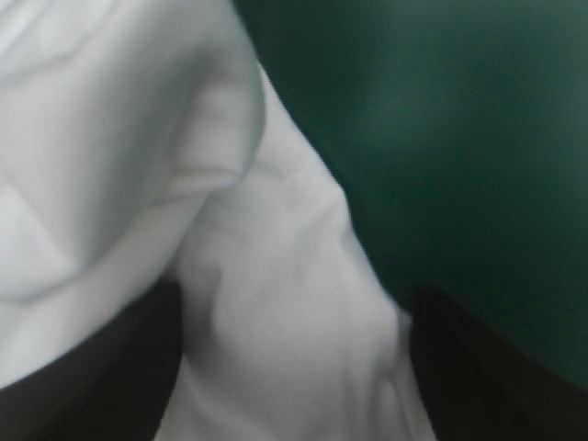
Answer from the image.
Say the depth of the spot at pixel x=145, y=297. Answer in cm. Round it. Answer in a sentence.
The spot at pixel x=145, y=297 lies at roughly 11 centimeters from the camera.
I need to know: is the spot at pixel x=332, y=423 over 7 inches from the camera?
no
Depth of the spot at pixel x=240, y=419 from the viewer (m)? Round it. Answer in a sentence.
Along the camera's viewing axis, the spot at pixel x=240, y=419 is 0.13 meters out.
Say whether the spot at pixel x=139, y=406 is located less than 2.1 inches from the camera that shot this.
no
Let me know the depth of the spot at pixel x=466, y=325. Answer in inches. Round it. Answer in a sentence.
The range from the camera to the spot at pixel x=466, y=325 is 4 inches.
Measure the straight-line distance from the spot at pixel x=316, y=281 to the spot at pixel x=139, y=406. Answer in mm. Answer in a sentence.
Between the spot at pixel x=316, y=281 and the spot at pixel x=139, y=406, the distance is 52 millimeters.
